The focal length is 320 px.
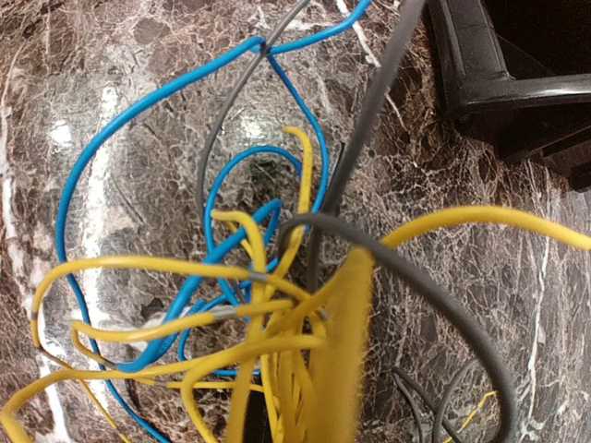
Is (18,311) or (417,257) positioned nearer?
(18,311)

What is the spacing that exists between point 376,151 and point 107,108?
0.109m

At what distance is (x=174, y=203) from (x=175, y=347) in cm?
4.9

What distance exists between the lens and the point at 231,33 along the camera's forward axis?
120 mm

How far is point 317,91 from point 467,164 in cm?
8.1

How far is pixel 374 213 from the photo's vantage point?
0.393 feet

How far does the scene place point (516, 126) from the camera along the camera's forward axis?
115mm

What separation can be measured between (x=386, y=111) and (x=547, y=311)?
0.149 m

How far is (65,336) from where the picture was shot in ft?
0.284

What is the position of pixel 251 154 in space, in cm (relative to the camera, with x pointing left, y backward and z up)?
(1.3, -11.2, 2.5)

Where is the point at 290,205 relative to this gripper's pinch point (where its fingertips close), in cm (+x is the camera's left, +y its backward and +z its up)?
(-0.1, -1.9, 5.8)

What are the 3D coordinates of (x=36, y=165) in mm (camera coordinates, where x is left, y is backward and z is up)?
(95, -93, 22)

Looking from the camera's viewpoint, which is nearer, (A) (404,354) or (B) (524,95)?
(B) (524,95)

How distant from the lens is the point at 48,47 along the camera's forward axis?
0.100m

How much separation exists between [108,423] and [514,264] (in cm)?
19.5

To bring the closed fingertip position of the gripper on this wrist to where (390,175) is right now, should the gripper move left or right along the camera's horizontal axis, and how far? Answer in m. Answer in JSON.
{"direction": "right", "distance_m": 0.042}

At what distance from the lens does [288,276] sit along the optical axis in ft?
0.355

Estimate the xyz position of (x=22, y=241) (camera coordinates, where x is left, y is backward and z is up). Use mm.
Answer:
(97, -88, -7)

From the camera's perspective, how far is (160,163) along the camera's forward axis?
105 mm

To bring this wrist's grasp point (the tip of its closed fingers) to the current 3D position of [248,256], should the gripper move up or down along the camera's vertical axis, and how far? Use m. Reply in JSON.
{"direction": "up", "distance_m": 0.041}

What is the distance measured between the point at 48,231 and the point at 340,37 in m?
0.149

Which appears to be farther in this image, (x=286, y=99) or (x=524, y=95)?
(x=286, y=99)

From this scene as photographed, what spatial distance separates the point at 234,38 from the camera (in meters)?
0.120

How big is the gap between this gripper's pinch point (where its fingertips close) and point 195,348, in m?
0.033

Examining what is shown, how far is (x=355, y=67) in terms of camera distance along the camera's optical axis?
0.131 m
